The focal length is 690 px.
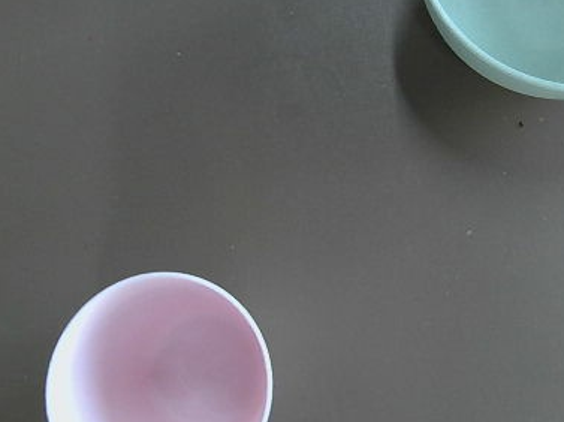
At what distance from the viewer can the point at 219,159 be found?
0.333 metres

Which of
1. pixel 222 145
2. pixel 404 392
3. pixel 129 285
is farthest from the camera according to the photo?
pixel 222 145

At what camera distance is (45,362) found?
1.063 ft

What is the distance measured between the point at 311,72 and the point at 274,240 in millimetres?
84

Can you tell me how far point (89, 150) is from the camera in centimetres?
33.8

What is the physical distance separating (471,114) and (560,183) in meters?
0.052

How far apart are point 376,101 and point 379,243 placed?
0.227 ft

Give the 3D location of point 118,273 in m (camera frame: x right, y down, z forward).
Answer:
(-0.076, 0.029, 0.328)

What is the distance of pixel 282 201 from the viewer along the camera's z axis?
32.7 centimetres

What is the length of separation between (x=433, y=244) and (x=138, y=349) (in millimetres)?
140

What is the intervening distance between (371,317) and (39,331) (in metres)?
0.152

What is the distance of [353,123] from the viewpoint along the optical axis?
1.083ft

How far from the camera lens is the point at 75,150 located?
339 millimetres

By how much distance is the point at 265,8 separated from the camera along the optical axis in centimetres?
34.3

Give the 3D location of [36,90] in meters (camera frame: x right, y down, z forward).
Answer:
(-0.120, -0.059, 0.345)

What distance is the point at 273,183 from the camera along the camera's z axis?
1.078ft

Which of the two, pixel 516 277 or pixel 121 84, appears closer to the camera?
pixel 516 277

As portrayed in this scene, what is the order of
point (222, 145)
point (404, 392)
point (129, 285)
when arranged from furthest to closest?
point (222, 145) > point (404, 392) > point (129, 285)

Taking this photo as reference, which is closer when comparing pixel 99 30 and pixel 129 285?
pixel 129 285

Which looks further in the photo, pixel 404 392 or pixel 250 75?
pixel 250 75

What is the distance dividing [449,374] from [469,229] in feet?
0.218

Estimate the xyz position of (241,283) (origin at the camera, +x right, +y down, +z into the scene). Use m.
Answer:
(-0.018, 0.033, 0.322)

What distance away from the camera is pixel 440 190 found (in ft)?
1.055
